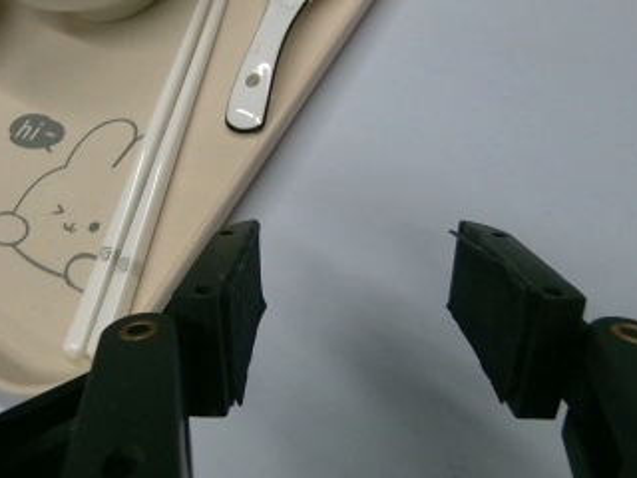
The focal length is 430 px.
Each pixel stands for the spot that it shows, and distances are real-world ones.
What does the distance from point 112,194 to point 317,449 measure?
4.80 inches

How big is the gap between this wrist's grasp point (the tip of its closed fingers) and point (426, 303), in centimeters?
3.8

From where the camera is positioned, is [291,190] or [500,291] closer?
[500,291]

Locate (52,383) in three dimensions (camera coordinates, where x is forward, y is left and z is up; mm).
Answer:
(135, 84, -46)

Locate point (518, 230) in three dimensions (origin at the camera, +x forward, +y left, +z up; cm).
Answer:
(14.5, -6.7, 0.3)

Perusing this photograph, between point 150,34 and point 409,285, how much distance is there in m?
0.179

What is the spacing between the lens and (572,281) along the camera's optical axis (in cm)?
13.5

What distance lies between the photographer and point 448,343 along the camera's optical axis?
132 millimetres

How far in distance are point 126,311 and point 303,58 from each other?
4.98 inches

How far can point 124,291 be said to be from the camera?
0.145 m

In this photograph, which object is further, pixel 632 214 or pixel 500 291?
pixel 632 214

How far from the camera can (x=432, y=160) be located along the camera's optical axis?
0.161 metres

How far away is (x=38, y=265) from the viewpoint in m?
0.160

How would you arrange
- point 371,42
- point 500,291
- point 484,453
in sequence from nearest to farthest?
1. point 500,291
2. point 484,453
3. point 371,42

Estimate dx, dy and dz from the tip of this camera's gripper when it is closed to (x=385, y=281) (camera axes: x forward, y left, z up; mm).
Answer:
(31, -13, -6)

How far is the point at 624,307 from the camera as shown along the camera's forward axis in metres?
0.129

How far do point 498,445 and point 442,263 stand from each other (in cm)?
5.5

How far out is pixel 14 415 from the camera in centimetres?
6.2

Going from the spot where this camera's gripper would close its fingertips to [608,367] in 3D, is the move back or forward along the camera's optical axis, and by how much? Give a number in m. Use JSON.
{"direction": "back", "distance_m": 0.051}

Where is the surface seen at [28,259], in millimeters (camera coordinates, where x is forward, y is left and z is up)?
(162, 110, -8)

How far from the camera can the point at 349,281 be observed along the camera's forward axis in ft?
0.472

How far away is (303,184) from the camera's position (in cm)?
16.3

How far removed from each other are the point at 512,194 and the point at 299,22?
0.124 m

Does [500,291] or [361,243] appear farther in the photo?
[361,243]

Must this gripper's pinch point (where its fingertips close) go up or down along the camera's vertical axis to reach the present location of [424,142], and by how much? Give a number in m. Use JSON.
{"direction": "up", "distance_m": 0.046}

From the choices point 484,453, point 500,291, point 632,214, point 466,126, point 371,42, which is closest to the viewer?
point 500,291

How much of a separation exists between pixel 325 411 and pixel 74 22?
0.236m
